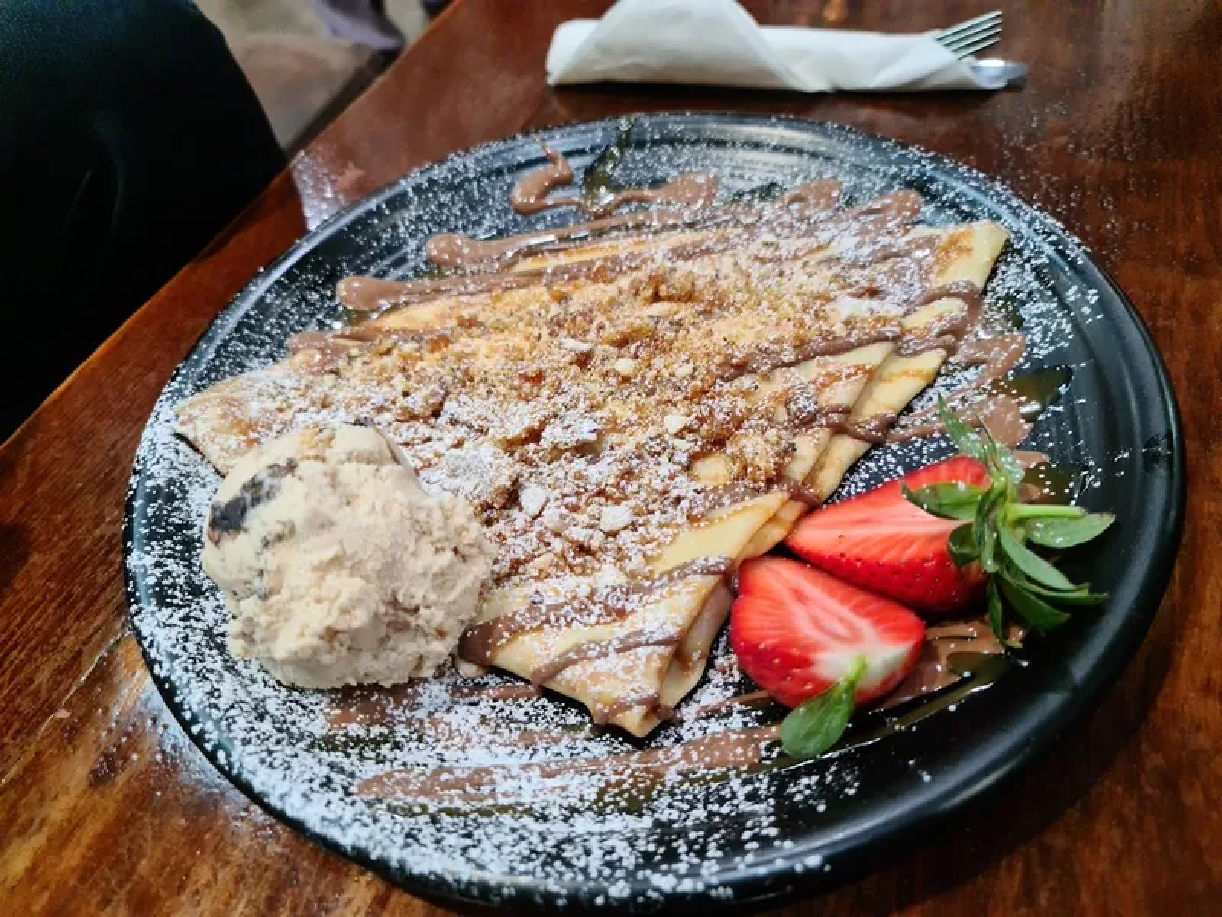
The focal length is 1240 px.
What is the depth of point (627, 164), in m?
0.383
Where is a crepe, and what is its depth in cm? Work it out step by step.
Position in the image: (637, 419)
Opposite edges: (222, 468), (986, 278)
Size in pixels = sqrt((986 - 222)^2 + (468 - 278)^2) = 787 px
True size ≈ 19.7 cm
Depth = focal length * true size / size in pixels = 1240 * 19.7 / 787 = 31.0 cm
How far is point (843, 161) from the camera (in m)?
0.361
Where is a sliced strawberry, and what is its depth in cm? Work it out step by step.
Position in the image: (895, 541)
Opposite edges: (788, 537), (982, 570)
Size in pixels = sqrt((982 - 788)^2 + (570 - 537)^2) = 197 px
True size ≈ 4.1 cm
Depth = focal length * true size / size in pixels = 1240 * 4.1 / 197 = 25.8 cm
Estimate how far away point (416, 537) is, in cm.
26.3
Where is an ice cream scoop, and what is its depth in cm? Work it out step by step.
Position in the image: (341, 560)
Opposite edges: (216, 499), (466, 624)
Size in pixels = sqrt((466 - 216)^2 + (624 - 499)^2) = 280 px
True size ≈ 5.9 cm
Depth = focal length * true size / size in pixels = 1240 * 5.9 / 280 = 26.1 cm
